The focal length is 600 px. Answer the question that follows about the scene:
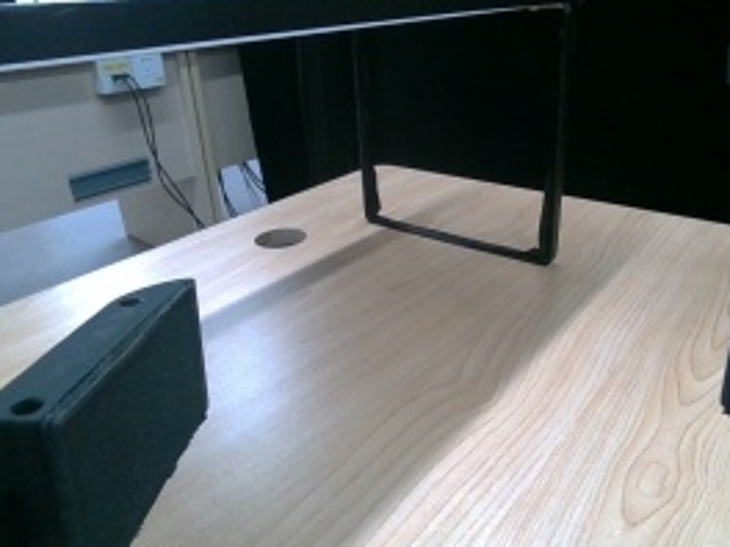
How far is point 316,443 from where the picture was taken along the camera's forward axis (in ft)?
1.221

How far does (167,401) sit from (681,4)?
1208 millimetres

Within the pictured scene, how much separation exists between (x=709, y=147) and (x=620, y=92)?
20.3cm

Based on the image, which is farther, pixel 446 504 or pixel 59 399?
pixel 446 504

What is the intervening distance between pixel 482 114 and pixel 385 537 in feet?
4.273

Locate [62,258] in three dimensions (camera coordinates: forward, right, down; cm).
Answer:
(225.3, -110.2, -5.6)

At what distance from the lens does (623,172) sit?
119.3cm

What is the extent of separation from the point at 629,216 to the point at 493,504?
1.555 ft

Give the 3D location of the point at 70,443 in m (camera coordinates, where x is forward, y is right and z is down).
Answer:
(0.064, -0.030, 0.018)

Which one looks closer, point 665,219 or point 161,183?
point 665,219

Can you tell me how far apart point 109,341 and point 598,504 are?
302mm

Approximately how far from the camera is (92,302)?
1.866 ft

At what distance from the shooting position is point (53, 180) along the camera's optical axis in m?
1.597

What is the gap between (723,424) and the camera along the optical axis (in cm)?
35.6

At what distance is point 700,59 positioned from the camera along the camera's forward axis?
3.352 feet

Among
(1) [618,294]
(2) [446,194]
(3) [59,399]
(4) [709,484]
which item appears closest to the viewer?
(3) [59,399]

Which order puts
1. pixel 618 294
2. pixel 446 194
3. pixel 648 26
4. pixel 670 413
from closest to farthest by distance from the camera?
pixel 670 413 < pixel 618 294 < pixel 446 194 < pixel 648 26

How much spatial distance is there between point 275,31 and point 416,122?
1.438m

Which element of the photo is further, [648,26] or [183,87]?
[183,87]

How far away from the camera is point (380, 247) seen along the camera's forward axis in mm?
649

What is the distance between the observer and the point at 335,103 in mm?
1652

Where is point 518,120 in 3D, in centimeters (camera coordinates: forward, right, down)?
(137.9, 35.9, -35.8)

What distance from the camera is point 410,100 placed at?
1649mm
